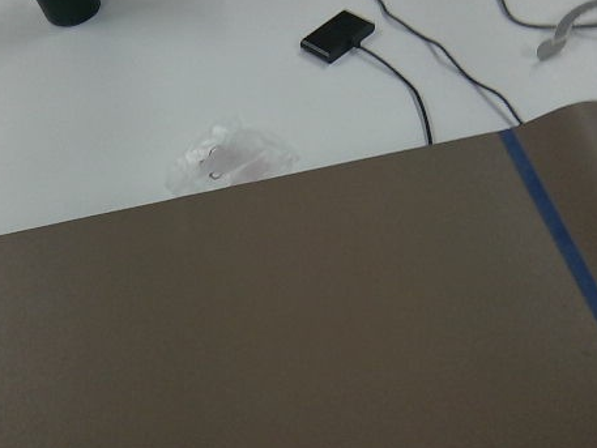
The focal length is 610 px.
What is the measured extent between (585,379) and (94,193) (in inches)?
17.55

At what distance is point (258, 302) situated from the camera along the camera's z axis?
1.210ft

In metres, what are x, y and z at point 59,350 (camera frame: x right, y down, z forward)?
(-0.146, 0.077, 0.367)

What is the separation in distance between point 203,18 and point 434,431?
0.569m

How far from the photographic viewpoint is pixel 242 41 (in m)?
0.691

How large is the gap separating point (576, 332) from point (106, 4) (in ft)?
2.190

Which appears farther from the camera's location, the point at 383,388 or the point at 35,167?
the point at 35,167

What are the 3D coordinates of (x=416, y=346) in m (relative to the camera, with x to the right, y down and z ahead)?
(0.067, 0.070, 0.340)

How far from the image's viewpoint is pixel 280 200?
1.357ft

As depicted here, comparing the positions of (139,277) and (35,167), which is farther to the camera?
(35,167)

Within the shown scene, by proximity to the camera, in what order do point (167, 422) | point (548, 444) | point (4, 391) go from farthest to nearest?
point (4, 391), point (167, 422), point (548, 444)

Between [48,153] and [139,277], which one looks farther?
[48,153]

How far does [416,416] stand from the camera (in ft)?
1.043

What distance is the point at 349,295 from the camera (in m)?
0.364

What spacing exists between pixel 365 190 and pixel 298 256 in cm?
6.7

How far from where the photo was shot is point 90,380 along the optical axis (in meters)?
0.352

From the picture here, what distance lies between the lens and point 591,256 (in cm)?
36.2

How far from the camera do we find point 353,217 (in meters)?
0.398

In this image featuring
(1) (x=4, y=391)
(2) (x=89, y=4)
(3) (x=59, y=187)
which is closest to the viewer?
(1) (x=4, y=391)

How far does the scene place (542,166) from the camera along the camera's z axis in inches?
15.92

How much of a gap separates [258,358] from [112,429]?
0.089 metres

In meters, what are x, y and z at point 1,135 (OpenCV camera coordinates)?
(-0.311, -0.093, 0.642)

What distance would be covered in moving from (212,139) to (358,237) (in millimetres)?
260
